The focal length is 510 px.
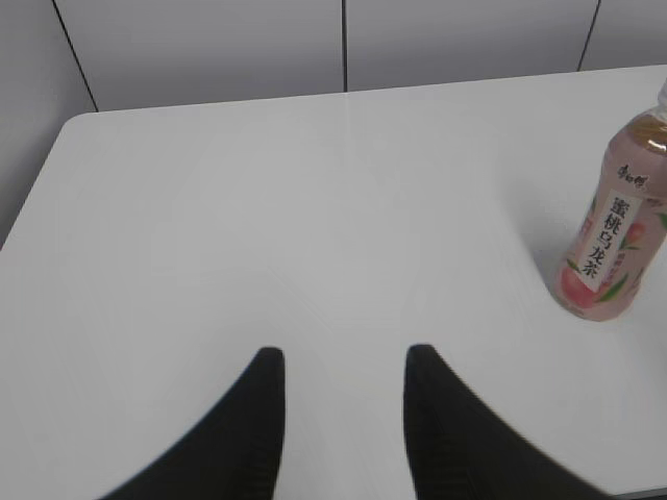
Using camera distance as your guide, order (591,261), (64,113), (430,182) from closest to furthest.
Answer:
1. (591,261)
2. (430,182)
3. (64,113)

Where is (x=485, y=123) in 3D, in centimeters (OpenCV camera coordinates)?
(19.8, -14.3, 67.3)

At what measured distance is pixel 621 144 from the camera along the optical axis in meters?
0.36

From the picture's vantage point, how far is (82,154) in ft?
2.06

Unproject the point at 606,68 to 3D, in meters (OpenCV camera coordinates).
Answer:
(0.441, -0.266, 0.836)

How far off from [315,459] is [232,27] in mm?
594

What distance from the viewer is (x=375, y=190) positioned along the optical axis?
1.889ft

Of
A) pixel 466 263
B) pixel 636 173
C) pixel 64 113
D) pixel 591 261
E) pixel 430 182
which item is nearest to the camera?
pixel 636 173

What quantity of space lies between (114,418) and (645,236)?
412 mm

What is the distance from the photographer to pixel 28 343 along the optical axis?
433mm

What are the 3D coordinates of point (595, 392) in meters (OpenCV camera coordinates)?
(0.201, 0.122, 0.397)

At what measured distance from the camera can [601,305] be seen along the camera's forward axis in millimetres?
426

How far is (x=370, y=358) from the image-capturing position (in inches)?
16.48

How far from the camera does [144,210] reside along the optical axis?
1.810 feet

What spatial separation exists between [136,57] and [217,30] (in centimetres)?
12.5

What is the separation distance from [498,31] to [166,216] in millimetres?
561

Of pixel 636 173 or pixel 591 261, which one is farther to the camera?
pixel 591 261

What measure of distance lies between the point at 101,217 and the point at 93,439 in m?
0.25

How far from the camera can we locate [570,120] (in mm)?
675

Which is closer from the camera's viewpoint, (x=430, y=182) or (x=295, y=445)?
(x=295, y=445)

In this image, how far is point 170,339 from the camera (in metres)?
0.43

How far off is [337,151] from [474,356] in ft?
1.02

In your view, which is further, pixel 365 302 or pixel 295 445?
pixel 365 302
